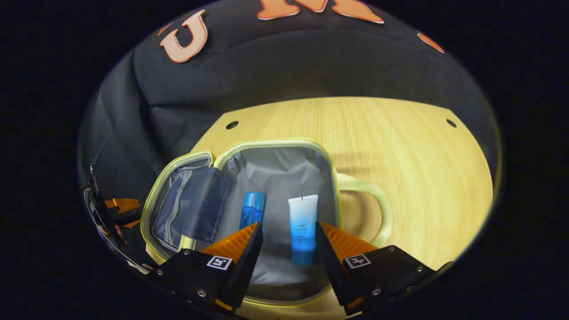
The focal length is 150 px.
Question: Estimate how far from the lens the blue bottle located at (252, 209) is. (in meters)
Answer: Seen from the camera, the blue bottle located at (252, 209) lies at a depth of 0.227 m.

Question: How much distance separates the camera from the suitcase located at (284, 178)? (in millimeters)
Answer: In this image, the depth of the suitcase located at (284, 178) is roughly 276 mm.

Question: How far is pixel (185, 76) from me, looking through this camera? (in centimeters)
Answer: Pixel (185, 76) appears at a camera distance of 35.0 cm.

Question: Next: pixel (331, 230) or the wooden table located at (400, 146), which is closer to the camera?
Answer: In the comparison between pixel (331, 230) and the wooden table located at (400, 146), the closer to the camera is pixel (331, 230).

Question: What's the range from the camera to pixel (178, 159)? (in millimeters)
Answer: Looking through the camera, pixel (178, 159) is about 296 mm away.

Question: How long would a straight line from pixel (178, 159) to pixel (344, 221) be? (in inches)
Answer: The estimated distance from pixel (344, 221) to pixel (178, 159) is 15.8 in.

